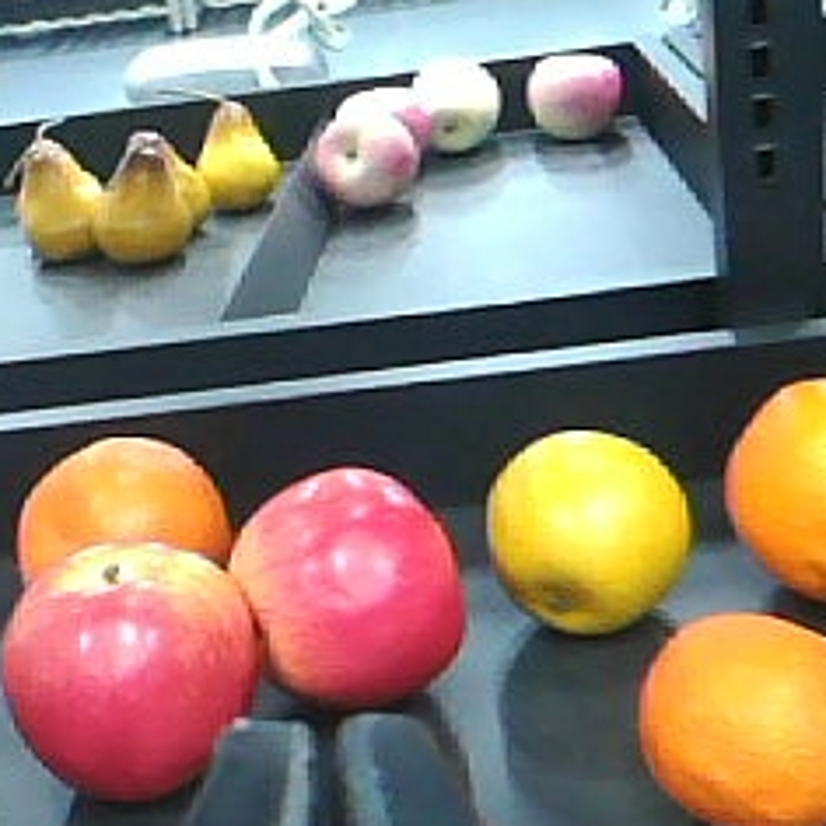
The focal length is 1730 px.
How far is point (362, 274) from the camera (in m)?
1.279
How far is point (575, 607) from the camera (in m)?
0.705
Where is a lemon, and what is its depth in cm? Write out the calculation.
Location: (586, 509)
Endpoints: (513, 455), (659, 601)
Span in the image = sqrt((659 - 513)^2 + (601 - 455)^2) = 206 px
True span ≈ 8.4 cm
Distance = focal length * true span / span in the image = 1730 * 8.4 / 206 = 70.5 cm
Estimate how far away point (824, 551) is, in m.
0.694
